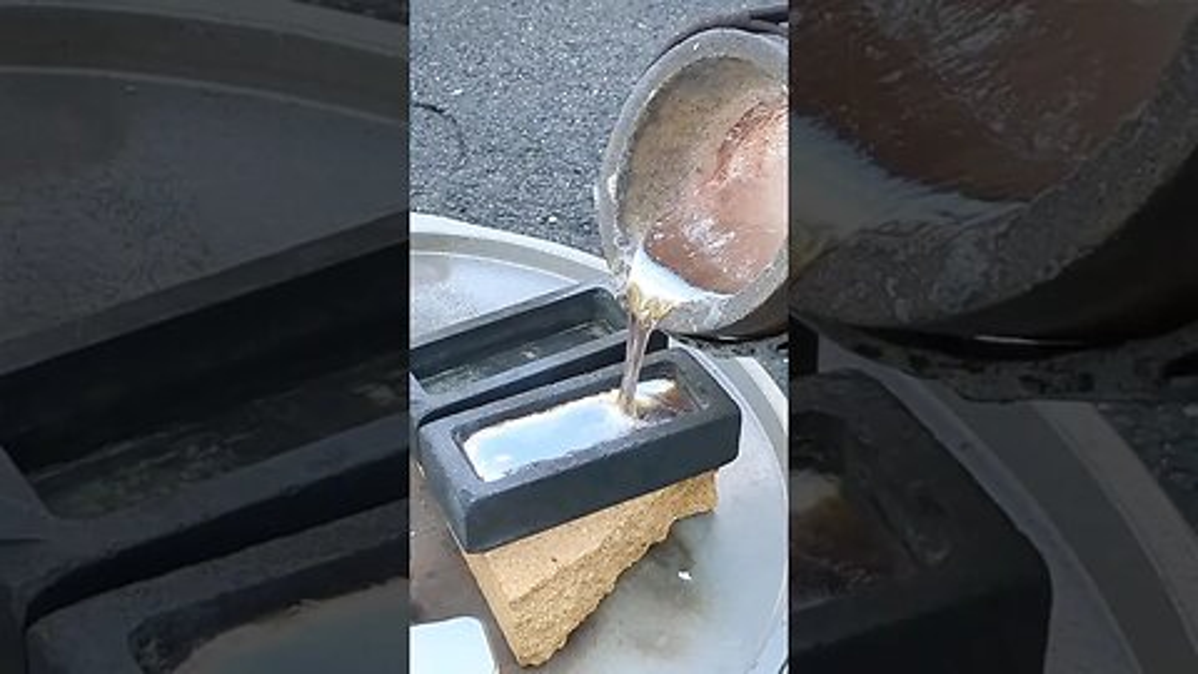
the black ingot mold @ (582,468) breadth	2 inches
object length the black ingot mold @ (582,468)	6 inches
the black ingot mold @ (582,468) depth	47 inches
